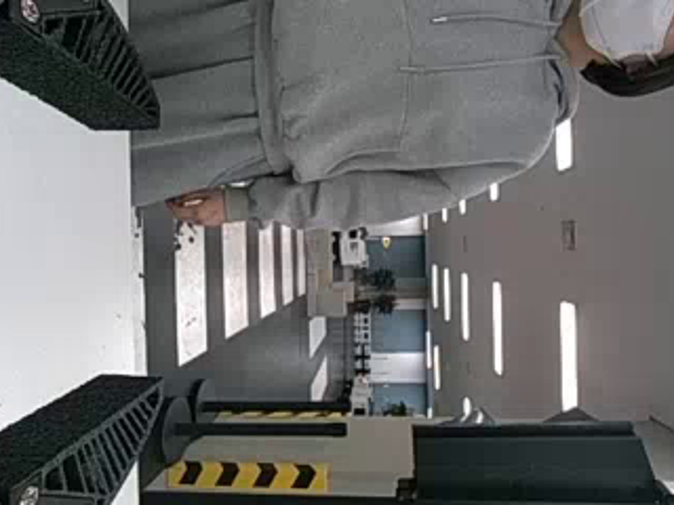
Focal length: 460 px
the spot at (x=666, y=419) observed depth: 264 centimetres
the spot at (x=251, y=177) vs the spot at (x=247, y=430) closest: the spot at (x=251, y=177)
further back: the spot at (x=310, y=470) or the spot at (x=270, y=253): the spot at (x=270, y=253)
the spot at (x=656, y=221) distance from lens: 269 centimetres
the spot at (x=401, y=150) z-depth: 73 centimetres
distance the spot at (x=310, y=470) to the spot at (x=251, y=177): 182 centimetres
